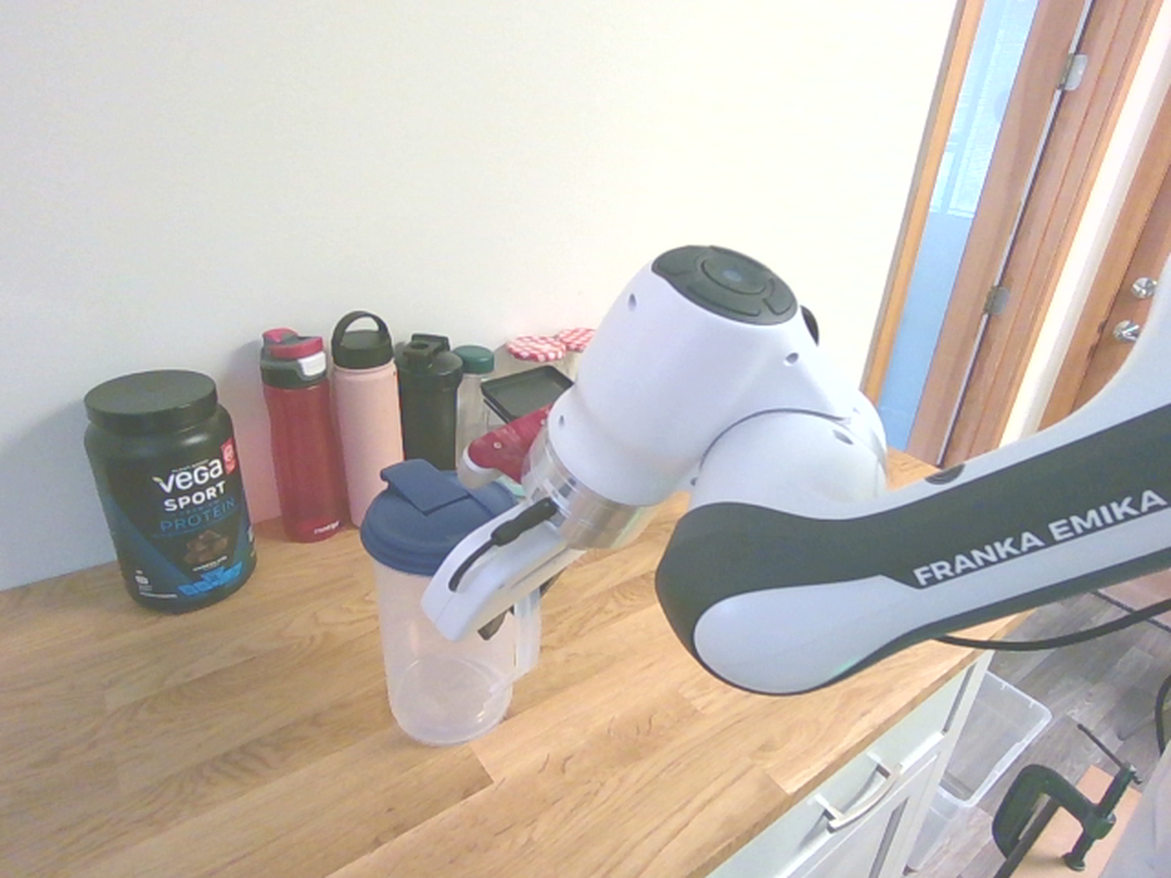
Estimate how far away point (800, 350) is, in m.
0.34
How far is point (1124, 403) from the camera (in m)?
0.25
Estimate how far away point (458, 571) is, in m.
0.39
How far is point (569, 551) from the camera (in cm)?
46.8
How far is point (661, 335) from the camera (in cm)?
32.5
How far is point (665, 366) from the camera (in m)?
0.33
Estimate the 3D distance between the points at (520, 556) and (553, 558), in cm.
5.5
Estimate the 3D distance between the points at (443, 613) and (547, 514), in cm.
8.5
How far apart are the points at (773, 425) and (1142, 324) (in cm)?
14.8
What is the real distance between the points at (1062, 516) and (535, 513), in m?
0.25
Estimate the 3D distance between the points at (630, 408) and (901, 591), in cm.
14.3
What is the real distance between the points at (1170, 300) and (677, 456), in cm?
20.5
